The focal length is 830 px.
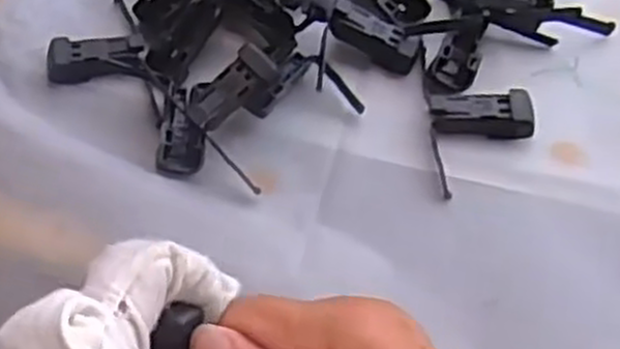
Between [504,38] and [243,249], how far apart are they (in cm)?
18.0

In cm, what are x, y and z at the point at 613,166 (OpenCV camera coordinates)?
(13.3, -0.5, 39.7)

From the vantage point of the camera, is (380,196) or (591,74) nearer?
(380,196)

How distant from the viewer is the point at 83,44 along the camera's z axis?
1.304ft

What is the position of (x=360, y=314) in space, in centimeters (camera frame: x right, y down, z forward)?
(1.4, 4.2, 26.3)

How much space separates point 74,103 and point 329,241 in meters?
0.141

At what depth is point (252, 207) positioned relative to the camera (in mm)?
371

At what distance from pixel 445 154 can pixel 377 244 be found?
58mm

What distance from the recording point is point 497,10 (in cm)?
41.7

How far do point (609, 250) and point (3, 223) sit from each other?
0.256 m

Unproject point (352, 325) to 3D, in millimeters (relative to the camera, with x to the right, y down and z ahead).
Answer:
(12, 45, 259)

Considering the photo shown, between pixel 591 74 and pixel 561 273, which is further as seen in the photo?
pixel 591 74

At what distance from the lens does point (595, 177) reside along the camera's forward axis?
0.394 metres

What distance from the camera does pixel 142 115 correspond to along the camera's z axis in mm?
400

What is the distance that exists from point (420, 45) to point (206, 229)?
144 mm

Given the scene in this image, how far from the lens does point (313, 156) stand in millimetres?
392

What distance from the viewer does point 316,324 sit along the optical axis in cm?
26.0

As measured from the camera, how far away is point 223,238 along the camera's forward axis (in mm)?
355

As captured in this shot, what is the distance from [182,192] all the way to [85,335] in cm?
15.3

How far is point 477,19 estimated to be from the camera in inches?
16.29
